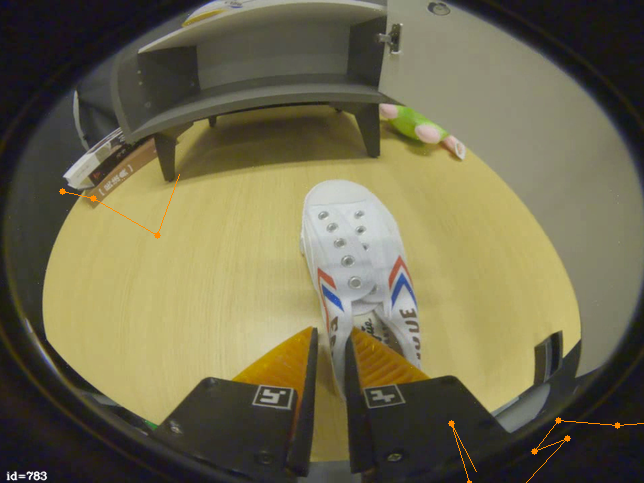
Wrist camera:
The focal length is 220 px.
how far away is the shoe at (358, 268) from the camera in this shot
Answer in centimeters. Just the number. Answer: 15.8
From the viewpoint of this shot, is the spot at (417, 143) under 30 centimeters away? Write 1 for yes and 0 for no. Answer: 0
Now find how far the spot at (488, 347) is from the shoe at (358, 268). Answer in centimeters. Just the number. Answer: 16.9
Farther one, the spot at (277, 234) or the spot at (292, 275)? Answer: spot at (277, 234)
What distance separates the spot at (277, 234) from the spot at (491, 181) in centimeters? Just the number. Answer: 44.0
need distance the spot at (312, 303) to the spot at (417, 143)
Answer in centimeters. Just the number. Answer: 44.0
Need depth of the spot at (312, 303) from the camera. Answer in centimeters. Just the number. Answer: 18.5
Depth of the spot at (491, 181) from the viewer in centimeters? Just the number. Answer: 34.4
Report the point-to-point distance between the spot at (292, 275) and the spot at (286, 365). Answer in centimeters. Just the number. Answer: 11.3
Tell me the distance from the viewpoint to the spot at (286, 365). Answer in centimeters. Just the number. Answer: 9.7
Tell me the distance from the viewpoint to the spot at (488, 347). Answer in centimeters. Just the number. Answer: 14.5
